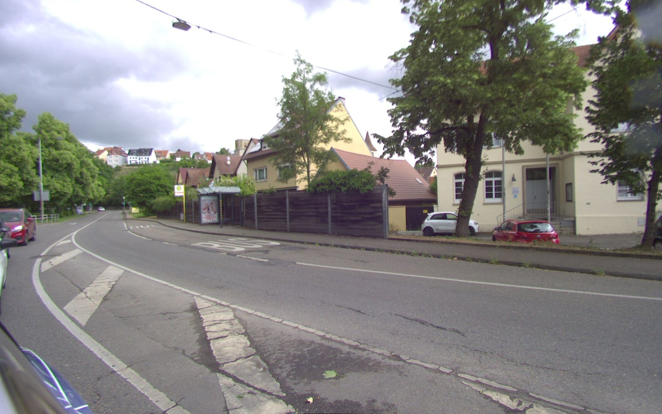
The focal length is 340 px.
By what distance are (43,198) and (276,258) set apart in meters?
47.1

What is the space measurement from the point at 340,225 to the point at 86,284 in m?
9.63

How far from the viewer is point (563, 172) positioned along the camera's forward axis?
21.9m

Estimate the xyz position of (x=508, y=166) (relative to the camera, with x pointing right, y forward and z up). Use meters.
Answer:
(12.27, 23.11, 2.59)

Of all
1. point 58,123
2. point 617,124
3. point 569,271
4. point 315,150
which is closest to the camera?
point 569,271

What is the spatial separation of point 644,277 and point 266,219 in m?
15.5

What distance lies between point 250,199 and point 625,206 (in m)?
21.1

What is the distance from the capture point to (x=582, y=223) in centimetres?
1950

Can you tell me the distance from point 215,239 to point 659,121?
1684 cm

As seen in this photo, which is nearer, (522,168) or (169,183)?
(522,168)

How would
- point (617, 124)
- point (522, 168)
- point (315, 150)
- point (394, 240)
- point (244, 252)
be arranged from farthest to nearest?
point (522, 168) → point (315, 150) → point (394, 240) → point (244, 252) → point (617, 124)

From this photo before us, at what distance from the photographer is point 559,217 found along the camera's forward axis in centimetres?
2000

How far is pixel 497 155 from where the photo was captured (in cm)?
2336

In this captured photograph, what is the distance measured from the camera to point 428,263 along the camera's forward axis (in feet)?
28.9

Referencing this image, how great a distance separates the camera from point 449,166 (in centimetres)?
2446

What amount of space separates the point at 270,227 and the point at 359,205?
639 centimetres

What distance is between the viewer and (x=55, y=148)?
51.4 meters

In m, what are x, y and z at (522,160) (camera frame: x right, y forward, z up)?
(12.97, 22.72, 2.91)

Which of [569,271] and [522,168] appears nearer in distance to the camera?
[569,271]

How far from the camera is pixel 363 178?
1386 cm

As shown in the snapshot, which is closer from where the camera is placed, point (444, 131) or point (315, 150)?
point (444, 131)

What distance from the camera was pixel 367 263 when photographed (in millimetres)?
9151

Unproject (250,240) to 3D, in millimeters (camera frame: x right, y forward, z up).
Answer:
(-3376, 15490, -1539)
